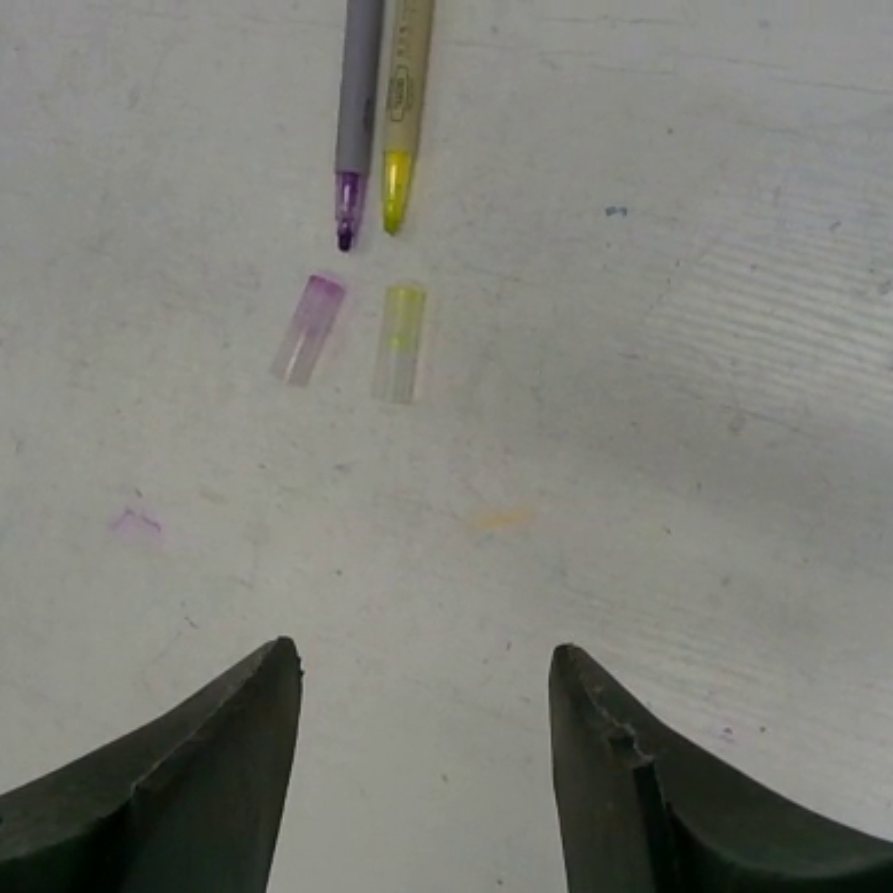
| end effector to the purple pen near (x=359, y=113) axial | 22.6 cm. |
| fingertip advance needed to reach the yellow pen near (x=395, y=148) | 21.2 cm. |
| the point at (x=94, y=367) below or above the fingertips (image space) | Above. |
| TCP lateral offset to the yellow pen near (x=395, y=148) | 1.6 cm to the left. |
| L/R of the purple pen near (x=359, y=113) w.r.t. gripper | Left. |
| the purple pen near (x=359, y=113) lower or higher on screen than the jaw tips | Higher. |
